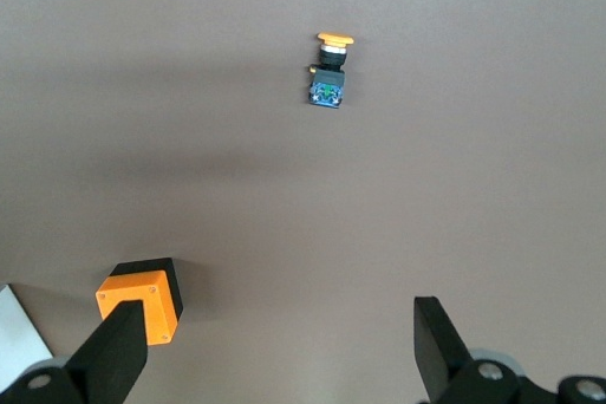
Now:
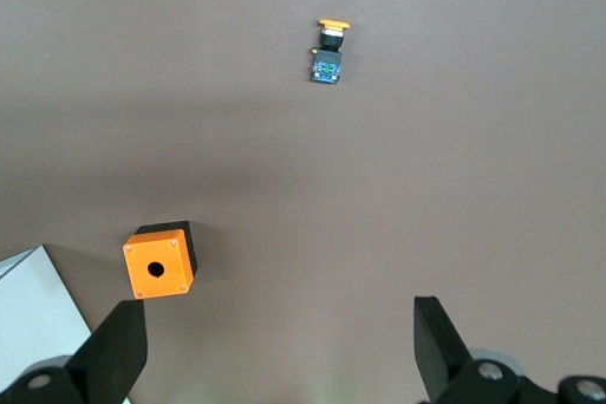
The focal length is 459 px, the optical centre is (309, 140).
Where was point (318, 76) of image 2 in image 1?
[317, 99]
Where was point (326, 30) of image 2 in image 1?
[326, 46]
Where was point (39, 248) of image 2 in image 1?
[5, 288]
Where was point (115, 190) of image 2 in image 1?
[88, 225]
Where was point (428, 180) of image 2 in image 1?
[441, 212]
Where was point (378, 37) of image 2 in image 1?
[386, 52]
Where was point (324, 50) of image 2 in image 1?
[324, 69]
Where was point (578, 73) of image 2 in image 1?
out of view
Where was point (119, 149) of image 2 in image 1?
[91, 180]
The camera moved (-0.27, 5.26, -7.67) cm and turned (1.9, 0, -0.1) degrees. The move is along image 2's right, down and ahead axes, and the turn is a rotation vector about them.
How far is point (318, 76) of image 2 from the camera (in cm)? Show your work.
Same point in image 1: (317, 99)
Lens distortion: small
Corrected for the turn = (317, 99) rotated by (-1.9, 0, 0.1) degrees = (317, 114)
Disparity in y = 114 - 76 = 38 px
Pixels from centre = 114 - 140 = -26 px
Depth = (focal length * move down - pixels from centre * move ahead) / disparity = (459 * 5.26 - (-26) * (-7.67)) / 38 = (2414.34 - 199.42) / 38 = 2214.92 / 38 = 58.3 cm
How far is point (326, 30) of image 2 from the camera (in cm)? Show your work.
Same point in image 1: (326, 46)
Lens distortion: small
Corrected for the turn = (326, 46) rotated by (-1.9, 0, 0.1) degrees = (326, 62)
Disparity in y = 62 - 30 = 32 px
Pixels from centre = 62 - 140 = -78 px
Depth = (focal length * move down - pixels from centre * move ahead) / disparity = (459 * 5.26 - (-78) * (-7.67)) / 32 = (2414.34 - 598.26) / 32 = 1816.08 / 32 = 56.8 cm
